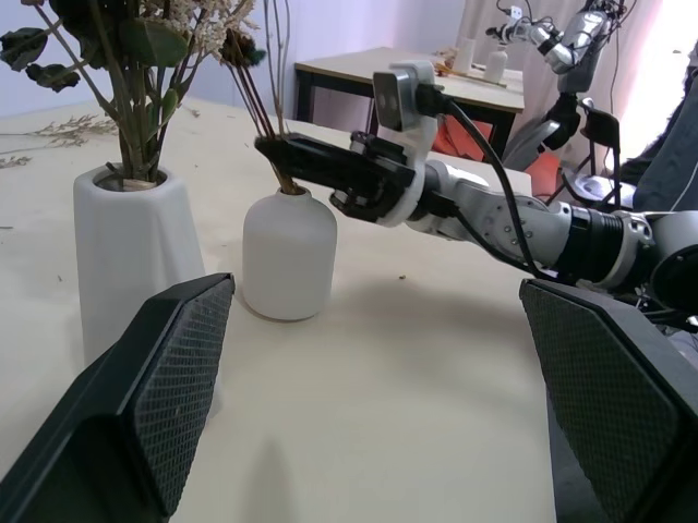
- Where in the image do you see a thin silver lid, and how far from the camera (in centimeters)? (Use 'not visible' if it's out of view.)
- not visible
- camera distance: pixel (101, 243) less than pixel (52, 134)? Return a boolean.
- true
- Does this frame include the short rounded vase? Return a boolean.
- true
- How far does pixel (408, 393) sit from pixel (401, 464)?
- 5.4 centimetres
